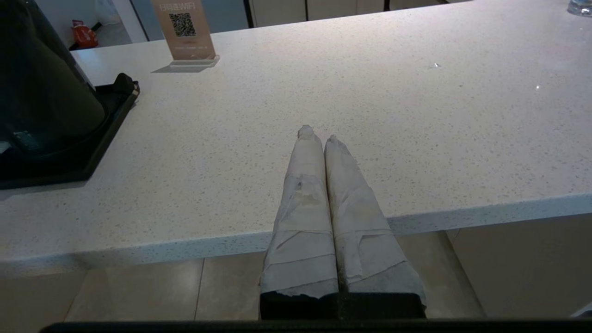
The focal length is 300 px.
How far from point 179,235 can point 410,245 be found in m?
1.026

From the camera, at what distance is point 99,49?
73.1 cm

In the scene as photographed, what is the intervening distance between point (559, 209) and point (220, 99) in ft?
1.620

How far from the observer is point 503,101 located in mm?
439

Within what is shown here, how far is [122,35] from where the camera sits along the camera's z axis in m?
3.022

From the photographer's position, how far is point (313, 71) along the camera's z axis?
55.5 centimetres

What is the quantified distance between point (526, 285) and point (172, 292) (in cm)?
113.6

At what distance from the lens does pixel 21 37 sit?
350mm

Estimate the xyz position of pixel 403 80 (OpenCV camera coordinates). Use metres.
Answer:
(0.180, -0.148, 0.505)

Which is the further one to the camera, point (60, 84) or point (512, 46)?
point (512, 46)

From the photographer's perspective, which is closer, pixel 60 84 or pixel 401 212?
pixel 401 212

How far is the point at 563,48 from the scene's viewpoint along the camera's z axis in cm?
52.9

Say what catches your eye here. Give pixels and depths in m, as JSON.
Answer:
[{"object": "kettle", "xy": [41, 78], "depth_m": 0.374}]

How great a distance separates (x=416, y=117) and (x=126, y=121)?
18.25 inches

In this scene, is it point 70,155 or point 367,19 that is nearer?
point 70,155

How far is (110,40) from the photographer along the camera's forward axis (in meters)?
2.992

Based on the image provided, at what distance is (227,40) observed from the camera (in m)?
0.697

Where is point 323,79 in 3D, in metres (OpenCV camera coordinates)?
(0.047, -0.156, 0.530)
